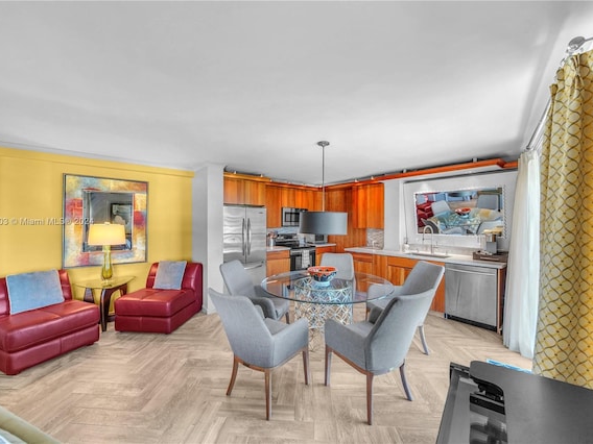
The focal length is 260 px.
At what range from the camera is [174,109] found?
220cm

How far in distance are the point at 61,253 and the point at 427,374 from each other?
4721 mm

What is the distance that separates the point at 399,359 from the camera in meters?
2.10

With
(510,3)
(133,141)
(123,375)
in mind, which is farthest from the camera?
(133,141)

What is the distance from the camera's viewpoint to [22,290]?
2.93m

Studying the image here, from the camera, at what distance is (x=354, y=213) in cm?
604

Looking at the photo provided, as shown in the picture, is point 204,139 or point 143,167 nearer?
point 204,139

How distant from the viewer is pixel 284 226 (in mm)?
6107

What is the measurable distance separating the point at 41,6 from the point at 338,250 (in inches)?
235

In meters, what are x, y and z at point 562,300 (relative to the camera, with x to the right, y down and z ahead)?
(1.27, 0.38, 1.26)

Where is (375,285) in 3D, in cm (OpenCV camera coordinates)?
(96, 77, 319)

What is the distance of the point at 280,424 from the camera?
1.94 meters

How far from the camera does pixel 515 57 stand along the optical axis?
5.04 ft

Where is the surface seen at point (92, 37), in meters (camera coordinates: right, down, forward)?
(-1.05, -0.96, 1.35)

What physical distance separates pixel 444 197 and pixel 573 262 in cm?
351

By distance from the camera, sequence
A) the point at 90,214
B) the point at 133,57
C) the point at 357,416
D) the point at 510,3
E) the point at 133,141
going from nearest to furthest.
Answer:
the point at 510,3 → the point at 133,57 → the point at 357,416 → the point at 133,141 → the point at 90,214

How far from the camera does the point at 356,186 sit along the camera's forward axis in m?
5.88

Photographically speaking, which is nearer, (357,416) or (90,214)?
(357,416)

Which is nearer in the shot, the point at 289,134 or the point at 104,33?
the point at 104,33

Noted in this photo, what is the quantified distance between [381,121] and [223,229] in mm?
2994

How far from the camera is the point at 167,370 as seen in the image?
8.61 feet

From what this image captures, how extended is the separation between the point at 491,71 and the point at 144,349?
412 centimetres

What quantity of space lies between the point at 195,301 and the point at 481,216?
15.3ft
